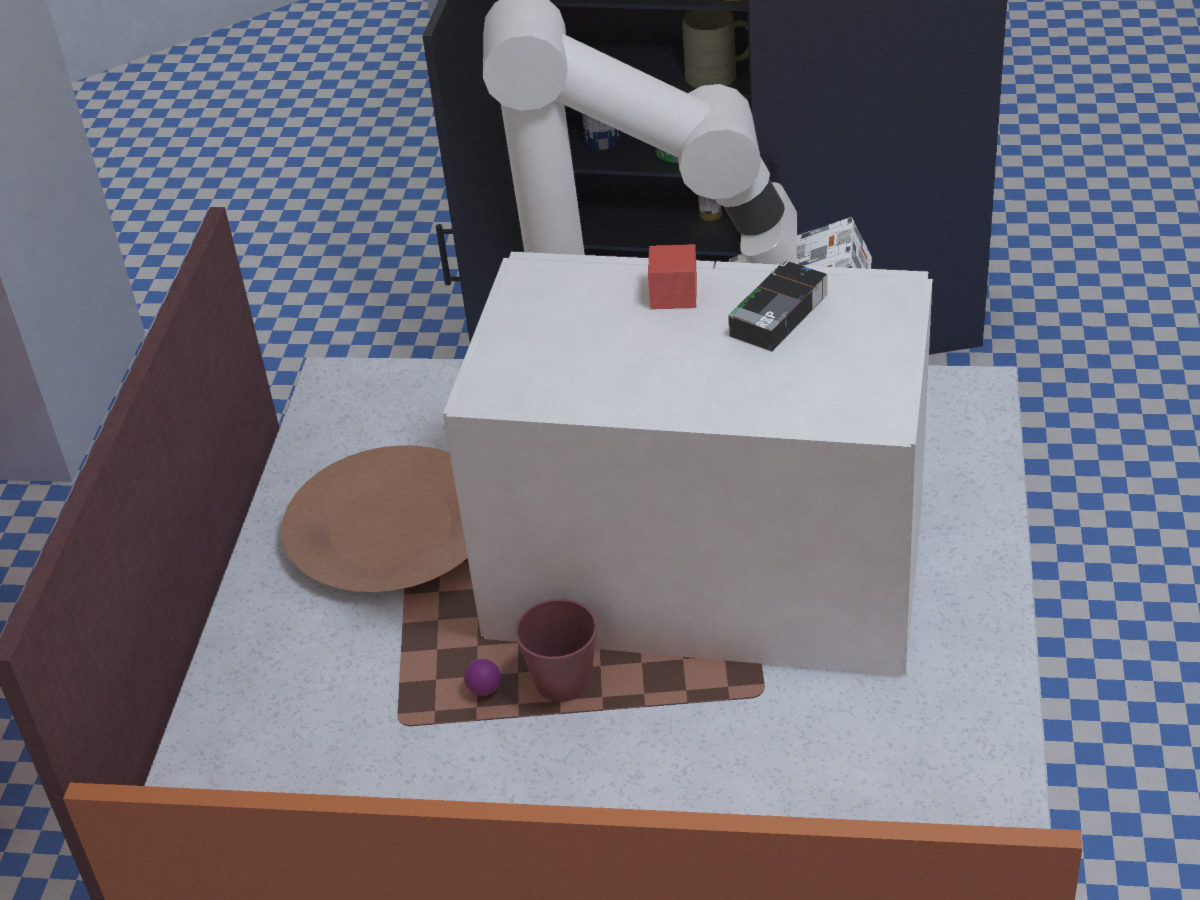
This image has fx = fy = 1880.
Which sits further from the lens, the ball at x=482, y=677 or the spot at x=278, y=412?
=> Looks like the spot at x=278, y=412.
What distance is the cup at x=556, y=639 from the camera at in feet? No need to be exact.
=> Estimated at 7ft.
In this picture, how far from the camera is the box at x=777, y=305 in feet? No need to be exact.
=> Close to 6ft.
Quick one: the spot at x=334, y=476 or the cube at x=672, y=277, which is farther out from the camera?
=> The spot at x=334, y=476, I'd say.
